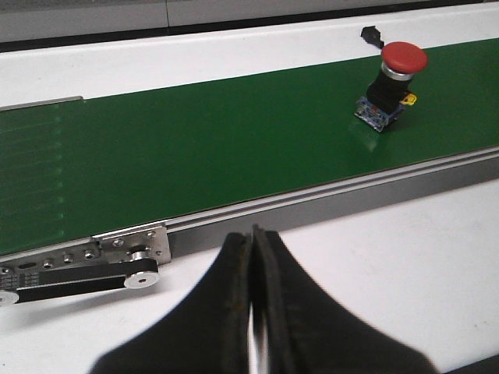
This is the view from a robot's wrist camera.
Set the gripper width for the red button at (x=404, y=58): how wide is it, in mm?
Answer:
The red button at (x=404, y=58): about 37 mm.
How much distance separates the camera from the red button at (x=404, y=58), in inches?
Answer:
12.4 in or so.
